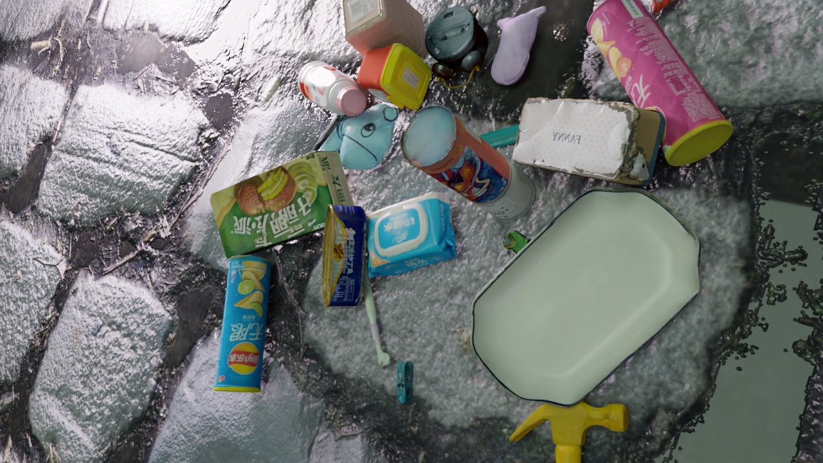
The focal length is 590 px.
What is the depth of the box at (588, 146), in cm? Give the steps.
Edge pixels: (519, 123), (659, 149)
Physical size across the view ≈ 16.5 cm
Size in the image = √((659 - 519)² + (149 - 123)²) = 142 px
Depth = focal length × physical size / size in the image = 590 × 16.5 / 142 = 68.6 cm
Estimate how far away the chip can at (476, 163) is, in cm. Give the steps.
Edge pixels: (409, 123), (533, 202)
Physical size across the view ≈ 17.2 cm
Size in the image = √((533 - 409)² + (202 - 123)²) = 147 px
Depth = focal length × physical size / size in the image = 590 × 17.2 / 147 = 69.0 cm
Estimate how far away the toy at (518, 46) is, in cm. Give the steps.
Edge pixels: (533, 8), (507, 85)
Physical size across the view ≈ 11.1 cm
Size in the image = √((533 - 507)² + (85 - 8)²) = 81 px
Depth = focal length × physical size / size in the image = 590 × 11.1 / 81 = 80.9 cm
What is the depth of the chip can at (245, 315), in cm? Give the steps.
Edge pixels: (249, 256), (236, 392)
Physical size across the view ≈ 21.7 cm
Size in the image = √((249 - 236)² + (392 - 256)²) = 137 px
Depth = focal length × physical size / size in the image = 590 × 21.7 / 137 = 93.5 cm
